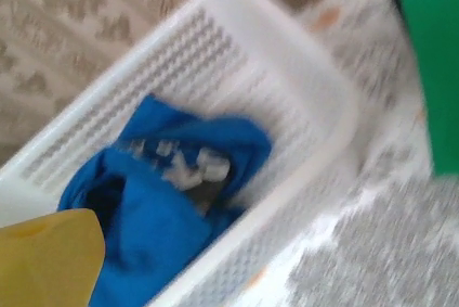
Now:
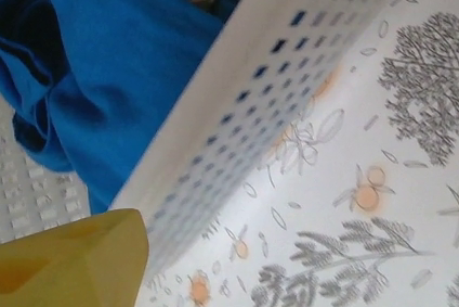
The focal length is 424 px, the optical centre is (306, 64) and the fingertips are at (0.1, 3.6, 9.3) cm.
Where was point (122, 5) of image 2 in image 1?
[166, 209]
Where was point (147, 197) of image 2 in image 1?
out of view
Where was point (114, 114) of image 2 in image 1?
[138, 267]
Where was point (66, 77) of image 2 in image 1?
[111, 238]
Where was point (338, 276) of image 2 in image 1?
out of view
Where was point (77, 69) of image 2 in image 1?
[124, 236]
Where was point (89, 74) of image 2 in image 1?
[131, 240]
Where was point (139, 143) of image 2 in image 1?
[148, 288]
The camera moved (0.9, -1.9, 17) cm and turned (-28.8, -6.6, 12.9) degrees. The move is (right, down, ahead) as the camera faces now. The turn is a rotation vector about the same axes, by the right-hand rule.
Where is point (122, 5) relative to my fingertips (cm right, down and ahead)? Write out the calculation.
Same point in image 1: (166, 209)
Lens distortion: small
Corrected for the turn = (166, 209) rotated by (28.8, 6.6, -12.9) degrees = (234, 11)
Disparity in x = 234 - 122 = 112 px
Pixels from centre = 234 - 306 = -72 px
Depth = (focal length * move right - pixels from centre * move ahead) / disparity = (424 * 0.9 - (-72) * 17) / 112 = (381.6 - (-1224)) / 112 = 1605.6 / 112 = 14.3 cm
Right of the camera = (x - centre x) * depth / focal length = (122 - 306) * 14.3 / 424 = -6.2 cm
Down from the camera = (y - centre y) * depth / focal length = (5 - 64) * 14.3 / 424 = -2.0 cm
Offset = (right, down, depth) - fingertips = (-6.2, -2.0, 14.3) - (0.1, 3.6, 9.3) = (-6.3, -5.6, 5.0) cm
Would the fingertips close on that exact spot? no
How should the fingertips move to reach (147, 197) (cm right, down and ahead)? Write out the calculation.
Same point in image 1: out of view, so can't triangulate
Estimated depth: about 13.4 cm
Right of the camera = (x - centre x) * depth / focal length = (147 - 306) * 13.4 / 424 = -5.0 cm
Down from the camera = (y - centre y) * depth / focal length = (197 - 64) * 13.4 / 424 = 4.2 cm
Offset = (right, down, depth) - fingertips = (-5.0, 4.2, 13.4) - (0.1, 3.6, 9.3) = (-5.1, 0.6, 4.1) cm
Would the fingertips close on that exact spot? no
